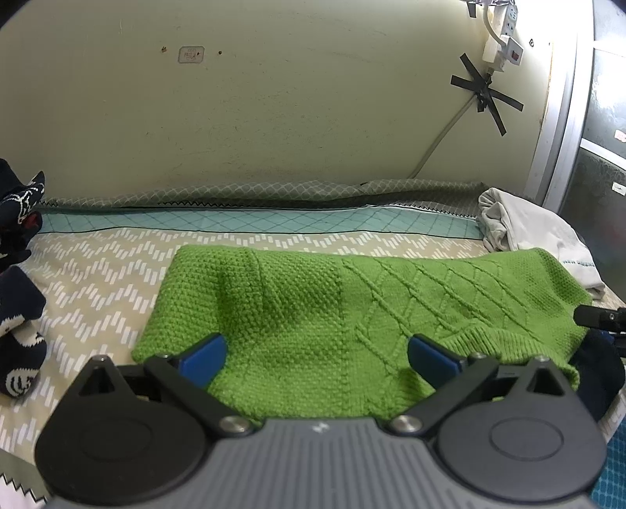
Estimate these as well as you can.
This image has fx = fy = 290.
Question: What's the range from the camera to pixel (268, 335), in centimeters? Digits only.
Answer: 14.8

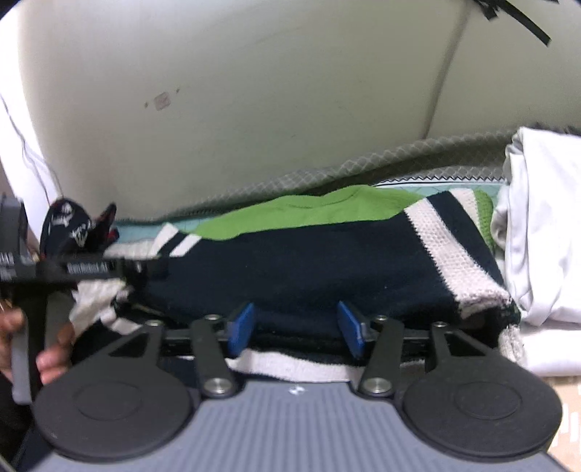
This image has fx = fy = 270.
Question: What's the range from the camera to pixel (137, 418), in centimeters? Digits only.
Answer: 4.0

